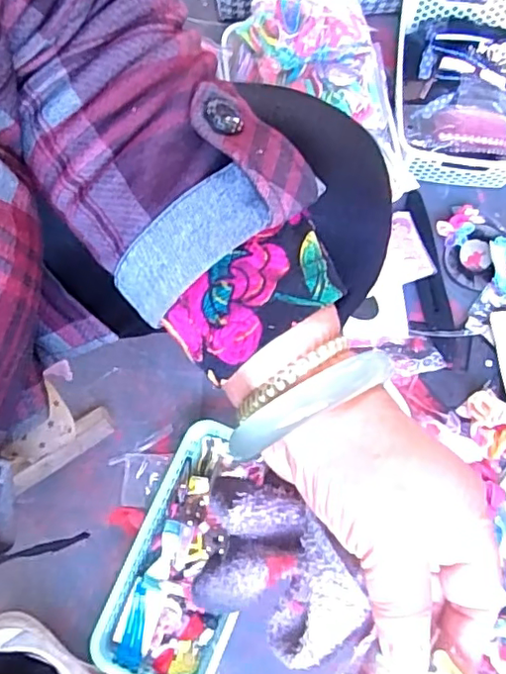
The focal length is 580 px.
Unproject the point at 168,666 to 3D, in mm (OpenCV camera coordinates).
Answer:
(-89, 350, 672)

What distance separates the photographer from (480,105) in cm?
76.2

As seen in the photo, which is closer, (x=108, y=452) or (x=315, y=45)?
(x=315, y=45)

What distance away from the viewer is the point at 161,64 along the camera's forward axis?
23.7 cm

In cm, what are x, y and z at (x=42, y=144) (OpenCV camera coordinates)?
(-9.1, -8.3, 24.7)

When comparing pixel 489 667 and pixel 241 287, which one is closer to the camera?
pixel 241 287

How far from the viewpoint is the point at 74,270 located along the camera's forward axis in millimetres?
355

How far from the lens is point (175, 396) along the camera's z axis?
0.745 meters

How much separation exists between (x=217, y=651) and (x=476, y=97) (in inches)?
29.76

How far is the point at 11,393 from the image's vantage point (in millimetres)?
263

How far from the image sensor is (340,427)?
0.698 feet

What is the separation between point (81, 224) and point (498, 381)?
62.3 cm

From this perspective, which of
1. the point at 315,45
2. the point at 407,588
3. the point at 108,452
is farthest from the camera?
the point at 108,452

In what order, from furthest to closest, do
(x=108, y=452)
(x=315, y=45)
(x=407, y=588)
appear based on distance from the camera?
1. (x=108, y=452)
2. (x=315, y=45)
3. (x=407, y=588)

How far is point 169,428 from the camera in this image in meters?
0.733

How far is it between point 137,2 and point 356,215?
0.148 meters

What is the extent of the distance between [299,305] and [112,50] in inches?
5.19

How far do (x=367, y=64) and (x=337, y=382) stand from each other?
56.0 cm

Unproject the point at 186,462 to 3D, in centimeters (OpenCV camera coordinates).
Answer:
(-7.6, 14.3, 69.6)

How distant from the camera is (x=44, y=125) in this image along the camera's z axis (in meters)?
0.243

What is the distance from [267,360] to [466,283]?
0.622 m

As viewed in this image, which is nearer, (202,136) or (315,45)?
(202,136)

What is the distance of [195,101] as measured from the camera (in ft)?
0.768
